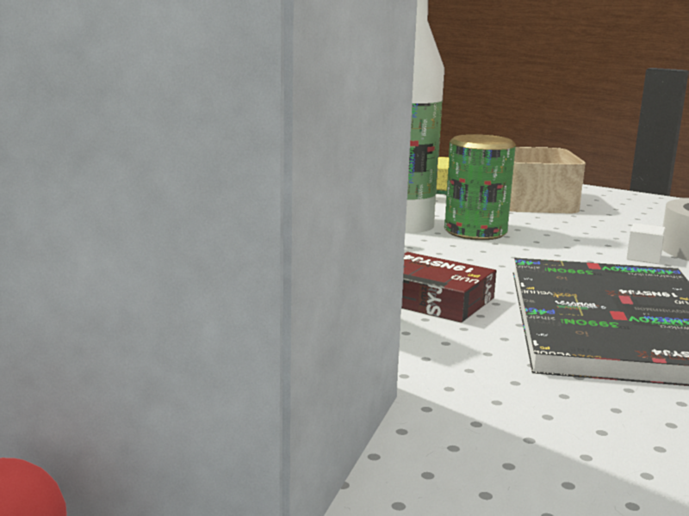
camera-to-spot at (9, 240) distance: 38.5 centimeters
which farther the cube near (646, 243) vs the spot at (215, 31): the cube near (646, 243)
depth to the can near (479, 187): 91.0 centimeters
nearer item, the box near (445, 286) vs the bin near (546, 181): the box
the spot at (91, 330) z-depth: 38.4 centimeters
nearer of the spot at (344, 473) and the spot at (411, 313): the spot at (344, 473)
the spot at (65, 95) z-depth: 35.2 centimeters
